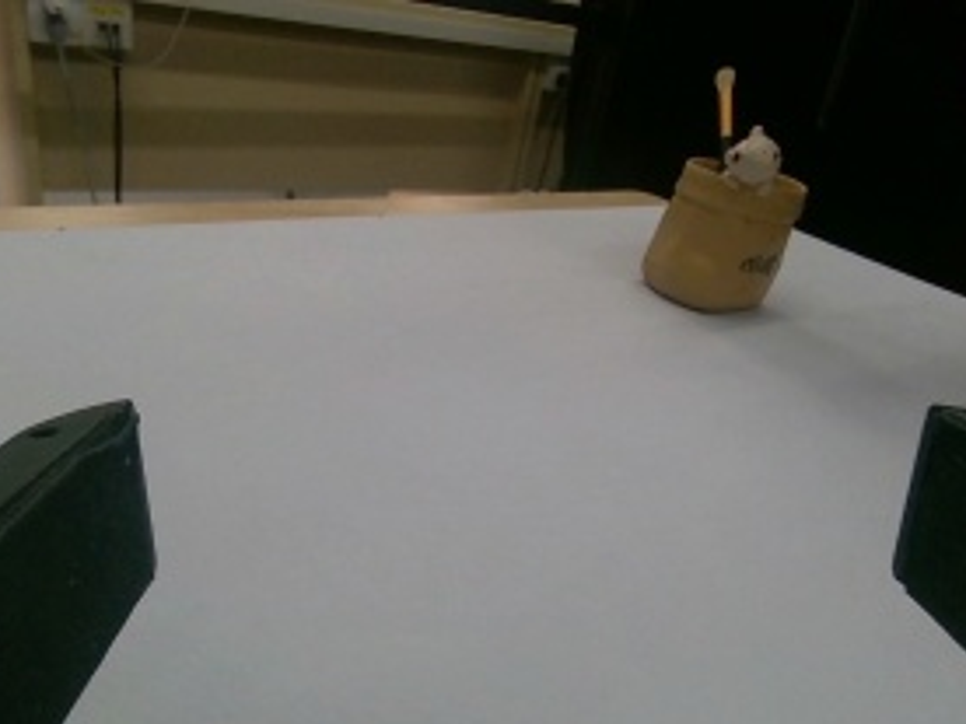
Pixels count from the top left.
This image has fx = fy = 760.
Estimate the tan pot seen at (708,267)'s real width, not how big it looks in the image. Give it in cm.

~7.3 centimetres

